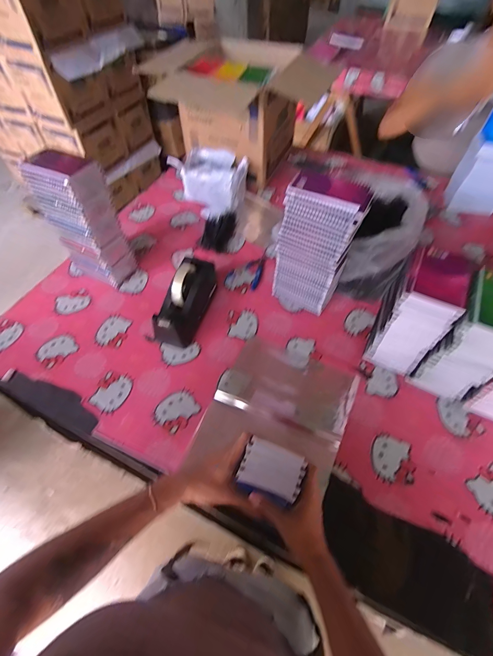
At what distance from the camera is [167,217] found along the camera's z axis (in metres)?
1.00

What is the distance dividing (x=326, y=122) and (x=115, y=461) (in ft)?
9.06

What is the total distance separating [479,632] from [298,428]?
0.37 meters

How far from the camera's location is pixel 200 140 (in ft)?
3.31

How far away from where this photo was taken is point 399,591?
0.47m

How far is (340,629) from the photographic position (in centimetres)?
37.8

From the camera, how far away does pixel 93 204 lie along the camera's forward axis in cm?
66.5

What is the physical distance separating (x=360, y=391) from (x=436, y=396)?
0.15 m

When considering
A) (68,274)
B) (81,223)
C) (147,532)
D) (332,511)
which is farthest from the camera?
(147,532)

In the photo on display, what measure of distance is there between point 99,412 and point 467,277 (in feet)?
2.33

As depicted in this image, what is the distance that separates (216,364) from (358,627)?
46.3 cm

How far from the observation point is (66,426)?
0.62 meters

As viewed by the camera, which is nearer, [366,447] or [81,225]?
[366,447]

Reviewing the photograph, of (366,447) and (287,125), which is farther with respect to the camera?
(287,125)

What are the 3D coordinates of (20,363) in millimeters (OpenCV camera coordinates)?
(-496, 77, 691)

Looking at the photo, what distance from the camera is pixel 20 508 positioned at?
1.36 metres

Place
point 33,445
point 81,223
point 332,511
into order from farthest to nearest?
point 33,445 > point 81,223 > point 332,511

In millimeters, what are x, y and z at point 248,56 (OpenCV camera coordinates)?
(8, -928, 1077)

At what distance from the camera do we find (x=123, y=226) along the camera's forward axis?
0.96m

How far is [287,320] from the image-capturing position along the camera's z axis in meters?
0.76

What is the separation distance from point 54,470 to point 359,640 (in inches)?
57.69

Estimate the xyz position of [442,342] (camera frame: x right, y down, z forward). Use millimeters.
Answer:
(340, 26, 548)

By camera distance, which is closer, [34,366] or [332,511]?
[332,511]
